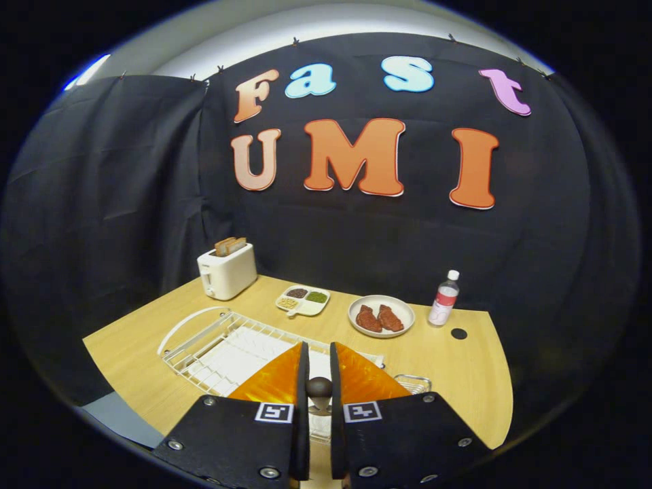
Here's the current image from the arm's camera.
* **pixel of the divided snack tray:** (303, 300)
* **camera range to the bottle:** 51.3 cm
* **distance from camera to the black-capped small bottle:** not in view
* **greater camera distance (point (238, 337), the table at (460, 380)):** point (238, 337)
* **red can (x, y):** not in this picture
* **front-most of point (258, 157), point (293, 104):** point (293, 104)
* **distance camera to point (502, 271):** 55.8 cm
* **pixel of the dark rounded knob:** (318, 388)
